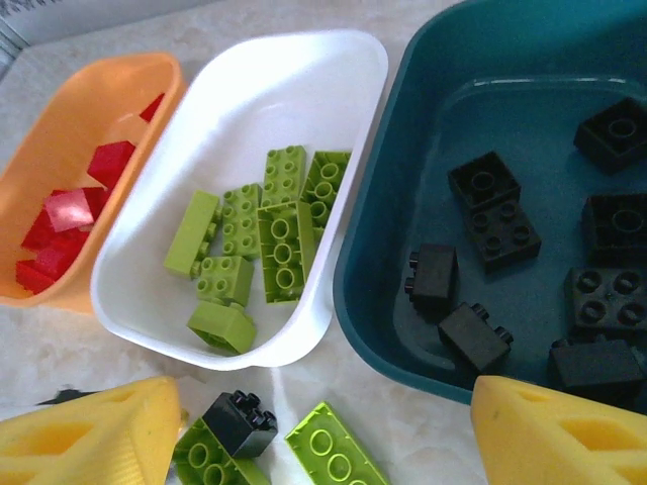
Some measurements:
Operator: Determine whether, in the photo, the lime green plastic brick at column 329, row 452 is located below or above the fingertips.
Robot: The lime green plastic brick at column 329, row 452 appears below the fingertips in the photo.
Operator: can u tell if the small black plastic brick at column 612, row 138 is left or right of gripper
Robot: Right for the small black plastic brick at column 612, row 138.
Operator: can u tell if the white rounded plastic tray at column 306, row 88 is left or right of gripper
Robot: Left for the white rounded plastic tray at column 306, row 88.
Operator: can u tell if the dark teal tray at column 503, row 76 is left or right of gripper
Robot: Right for the dark teal tray at column 503, row 76.
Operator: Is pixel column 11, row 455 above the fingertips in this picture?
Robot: No.
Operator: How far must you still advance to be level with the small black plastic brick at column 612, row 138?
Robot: 162 mm forward.
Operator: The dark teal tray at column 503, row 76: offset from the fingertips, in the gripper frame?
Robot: You'd move 130 mm right, 60 mm up and 240 mm forward.
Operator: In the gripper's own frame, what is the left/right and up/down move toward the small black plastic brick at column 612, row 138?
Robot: Move 166 mm right and 30 mm up.
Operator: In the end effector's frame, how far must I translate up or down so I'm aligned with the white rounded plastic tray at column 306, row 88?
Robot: Go 47 mm up.
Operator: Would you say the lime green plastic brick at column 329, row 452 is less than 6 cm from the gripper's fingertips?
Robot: no
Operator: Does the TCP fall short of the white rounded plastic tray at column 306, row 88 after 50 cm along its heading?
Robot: no
